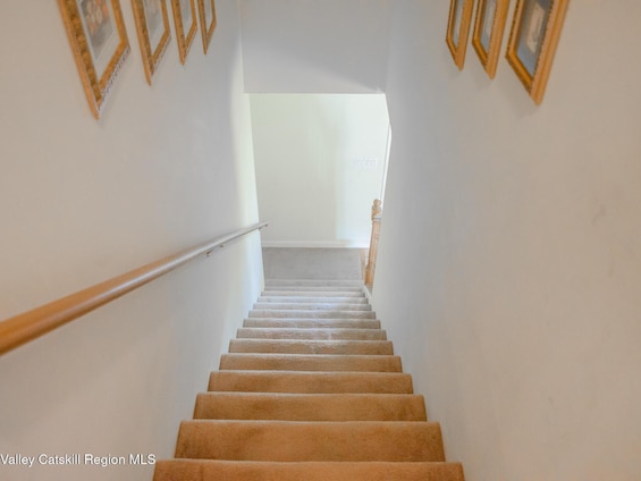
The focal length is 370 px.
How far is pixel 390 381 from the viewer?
2008 millimetres

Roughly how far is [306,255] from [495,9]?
18.2 ft

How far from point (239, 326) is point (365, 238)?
13.7 ft

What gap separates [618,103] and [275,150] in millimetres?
5586

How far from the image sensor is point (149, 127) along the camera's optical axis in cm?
127

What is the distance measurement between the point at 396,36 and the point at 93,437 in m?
3.27

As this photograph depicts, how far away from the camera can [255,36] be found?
3325 mm

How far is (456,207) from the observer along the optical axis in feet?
4.86

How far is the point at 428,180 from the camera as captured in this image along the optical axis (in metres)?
1.94

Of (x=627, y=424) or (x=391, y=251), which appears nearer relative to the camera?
(x=627, y=424)

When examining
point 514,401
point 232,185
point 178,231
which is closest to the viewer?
point 514,401

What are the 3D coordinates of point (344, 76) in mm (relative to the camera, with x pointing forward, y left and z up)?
(3522, -222, 1549)

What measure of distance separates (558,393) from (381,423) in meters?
0.92

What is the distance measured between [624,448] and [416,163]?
1.76 metres

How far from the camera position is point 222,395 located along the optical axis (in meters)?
1.80

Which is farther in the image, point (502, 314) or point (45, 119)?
point (502, 314)

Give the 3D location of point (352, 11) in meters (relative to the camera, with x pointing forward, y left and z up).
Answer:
(3.28, -0.28, 2.01)

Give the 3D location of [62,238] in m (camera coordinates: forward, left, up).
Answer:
(0.80, 0.56, 0.00)

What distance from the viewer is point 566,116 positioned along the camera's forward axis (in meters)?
0.79

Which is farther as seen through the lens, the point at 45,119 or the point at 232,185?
the point at 232,185

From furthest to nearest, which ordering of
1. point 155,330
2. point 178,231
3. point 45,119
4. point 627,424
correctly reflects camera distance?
point 178,231 > point 155,330 > point 45,119 > point 627,424

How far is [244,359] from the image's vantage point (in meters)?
2.26

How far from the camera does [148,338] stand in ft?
4.03
